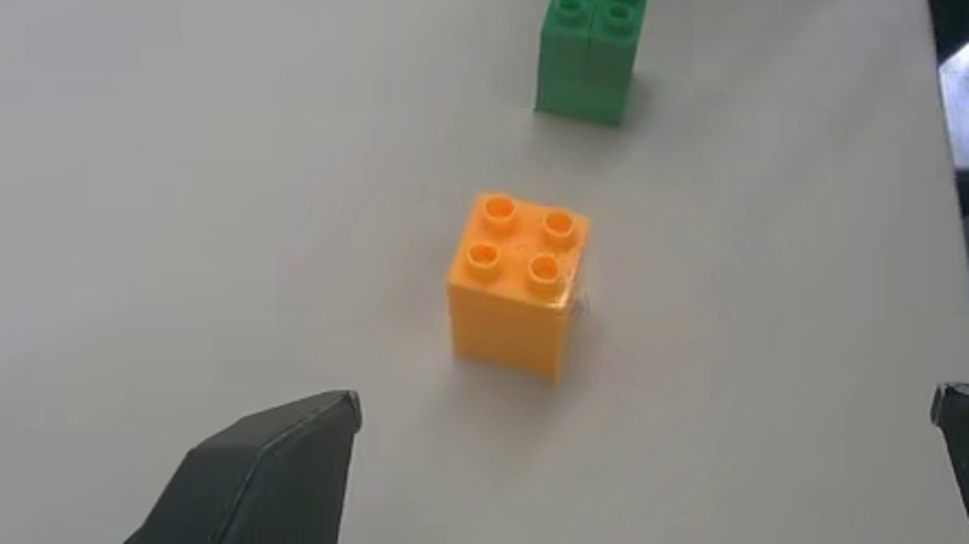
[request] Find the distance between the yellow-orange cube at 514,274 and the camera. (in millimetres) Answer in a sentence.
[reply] Relative to the camera, the yellow-orange cube at 514,274 sits at a depth of 209 millimetres.
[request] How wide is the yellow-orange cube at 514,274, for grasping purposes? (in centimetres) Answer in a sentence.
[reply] To grasp the yellow-orange cube at 514,274, the gripper must open about 3 centimetres.
